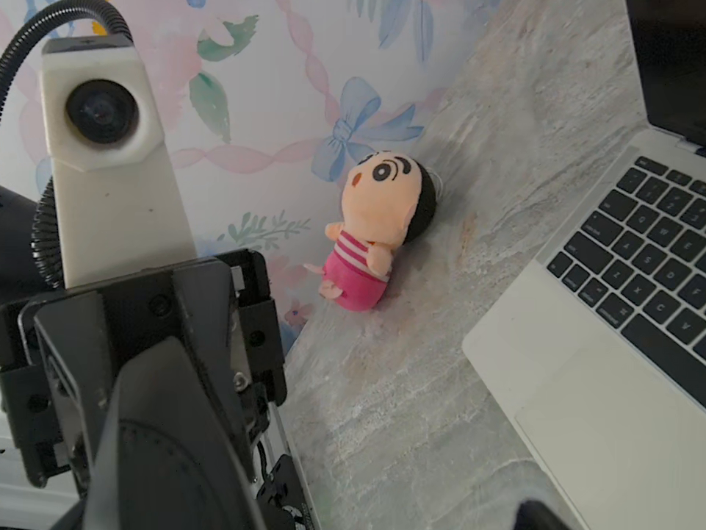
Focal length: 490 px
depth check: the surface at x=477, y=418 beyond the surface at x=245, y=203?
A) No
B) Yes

A

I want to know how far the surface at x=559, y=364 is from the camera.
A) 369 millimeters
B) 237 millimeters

A

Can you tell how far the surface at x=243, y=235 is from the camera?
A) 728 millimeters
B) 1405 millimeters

A

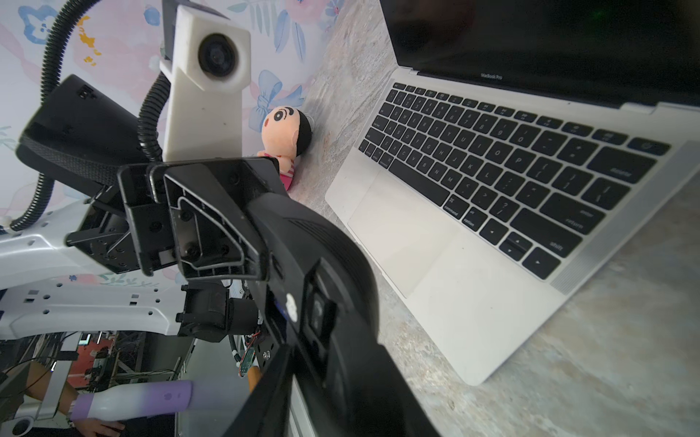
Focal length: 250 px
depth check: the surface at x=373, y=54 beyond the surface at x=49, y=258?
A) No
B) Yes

B

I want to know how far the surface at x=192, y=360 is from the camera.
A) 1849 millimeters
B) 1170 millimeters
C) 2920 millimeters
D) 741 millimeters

D

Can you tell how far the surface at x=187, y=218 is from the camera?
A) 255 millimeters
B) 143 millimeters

B

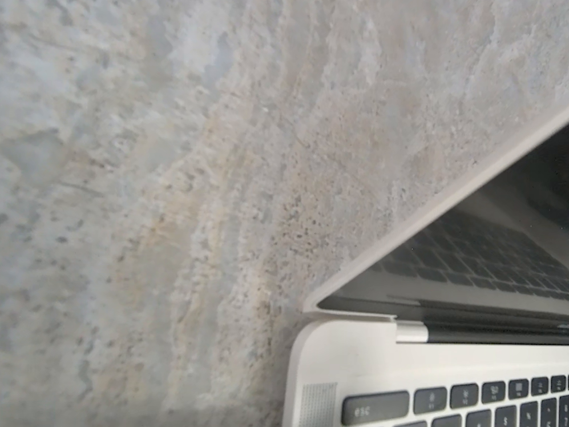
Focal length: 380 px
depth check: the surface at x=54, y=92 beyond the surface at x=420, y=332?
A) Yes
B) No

B

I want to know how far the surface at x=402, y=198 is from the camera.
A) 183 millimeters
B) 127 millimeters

B

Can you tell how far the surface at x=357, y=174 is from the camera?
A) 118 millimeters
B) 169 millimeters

A

